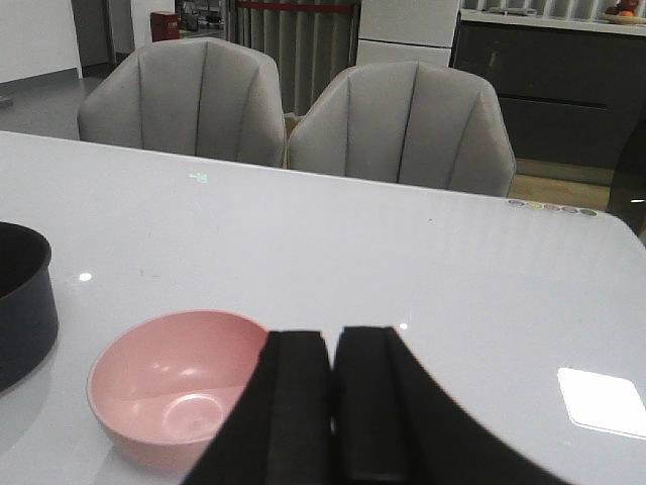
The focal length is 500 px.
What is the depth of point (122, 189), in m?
0.78
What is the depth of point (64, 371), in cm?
42.5
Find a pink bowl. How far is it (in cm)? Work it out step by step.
Location: (167, 383)
Endpoints: (122, 450), (210, 310)
Span in pixels = √((210 − 122)² + (450 − 310)²) = 165 px
Actual span ≈ 12.9 cm
Distance from the camera = focal length × actual span / span in pixels = 500 × 12.9 / 165 = 39.1 cm
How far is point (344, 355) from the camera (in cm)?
9.7
